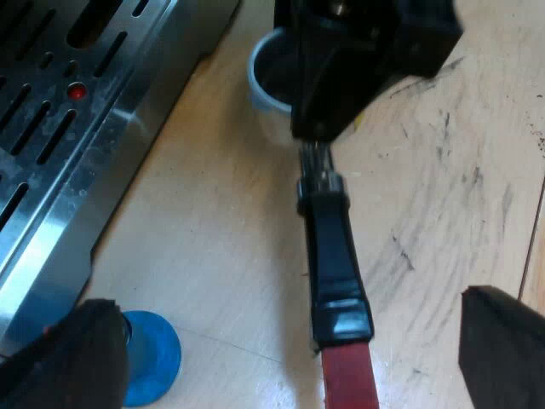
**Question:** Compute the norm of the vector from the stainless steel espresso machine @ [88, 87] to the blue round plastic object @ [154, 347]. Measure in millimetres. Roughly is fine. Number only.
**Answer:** 148

